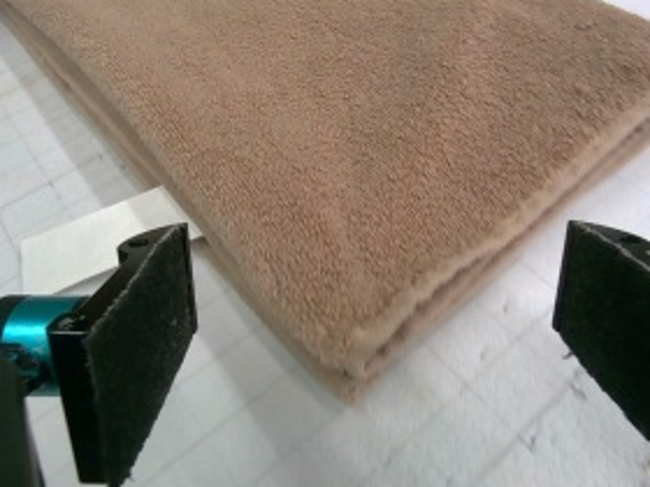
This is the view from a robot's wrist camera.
true distance point (641, 358) to the towel at (342, 105): 16 cm.
estimated depth of the towel at (342, 105): 21 cm.
dist point (244, 302) to point (210, 89): 10 cm.
camera depth of point (398, 59): 23 cm.
